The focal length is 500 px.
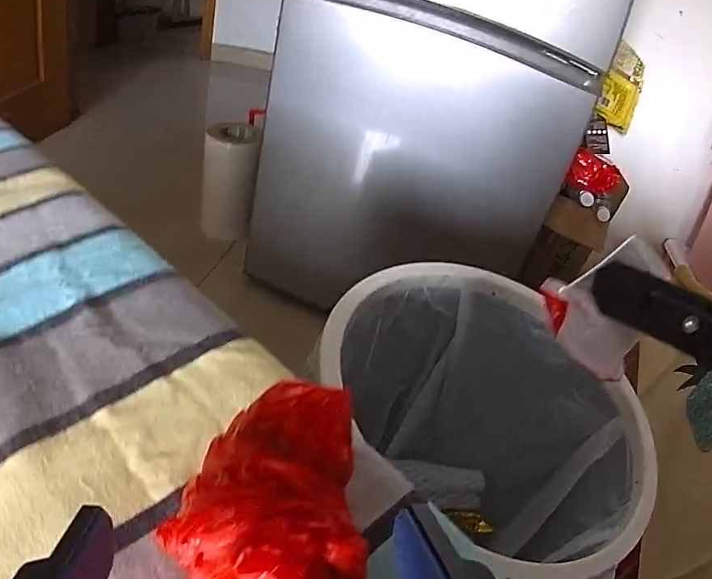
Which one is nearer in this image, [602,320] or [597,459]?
[602,320]

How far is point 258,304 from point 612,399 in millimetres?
752

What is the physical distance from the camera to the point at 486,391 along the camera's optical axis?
1.341 feet

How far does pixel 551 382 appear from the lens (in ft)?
1.26

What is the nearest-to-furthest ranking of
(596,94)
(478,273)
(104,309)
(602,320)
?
(602,320) → (104,309) → (478,273) → (596,94)

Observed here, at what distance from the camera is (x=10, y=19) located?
102.4 cm

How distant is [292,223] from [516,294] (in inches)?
22.55

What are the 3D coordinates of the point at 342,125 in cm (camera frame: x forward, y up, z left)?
(76.1, 25.7, 1.2)

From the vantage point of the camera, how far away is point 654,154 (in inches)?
43.35

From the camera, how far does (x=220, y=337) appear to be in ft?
0.68

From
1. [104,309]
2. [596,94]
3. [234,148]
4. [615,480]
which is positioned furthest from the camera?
[234,148]

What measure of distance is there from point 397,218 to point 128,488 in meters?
0.72

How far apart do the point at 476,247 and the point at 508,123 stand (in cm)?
21.8

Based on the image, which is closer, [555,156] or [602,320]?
[602,320]

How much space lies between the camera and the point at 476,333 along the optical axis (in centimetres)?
39.8

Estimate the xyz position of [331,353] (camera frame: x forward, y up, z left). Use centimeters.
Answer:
(27.7, -3.5, 1.4)

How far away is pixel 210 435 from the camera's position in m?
0.17

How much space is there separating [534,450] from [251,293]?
2.366 feet

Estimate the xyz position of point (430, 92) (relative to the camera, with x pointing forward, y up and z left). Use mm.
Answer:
(693, 289, -118)

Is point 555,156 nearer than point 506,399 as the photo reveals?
No

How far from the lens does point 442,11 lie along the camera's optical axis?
63.0cm

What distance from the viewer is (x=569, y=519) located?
323 mm

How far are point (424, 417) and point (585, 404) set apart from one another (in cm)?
14.1
